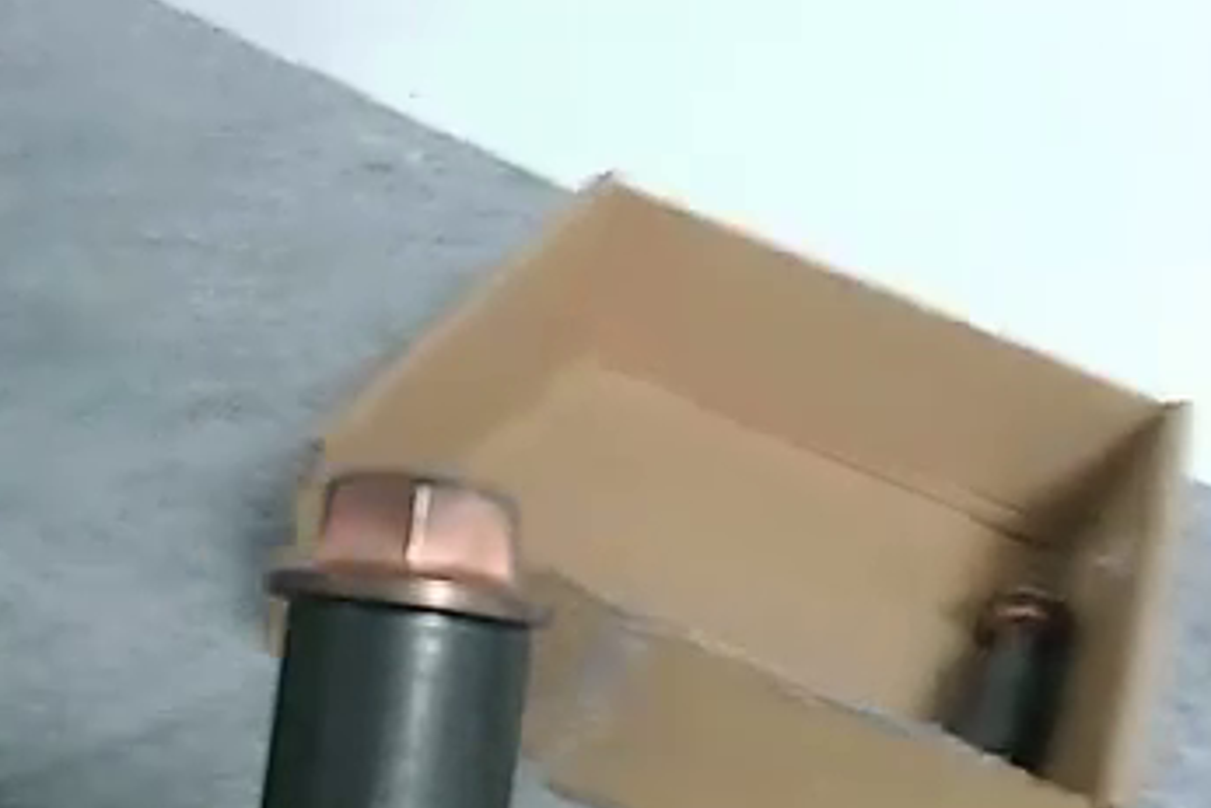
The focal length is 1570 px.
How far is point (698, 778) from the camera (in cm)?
28.0
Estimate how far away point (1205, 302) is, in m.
0.42
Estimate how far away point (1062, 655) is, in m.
0.33
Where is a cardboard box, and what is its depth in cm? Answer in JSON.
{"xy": [778, 477], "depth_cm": 38.9}
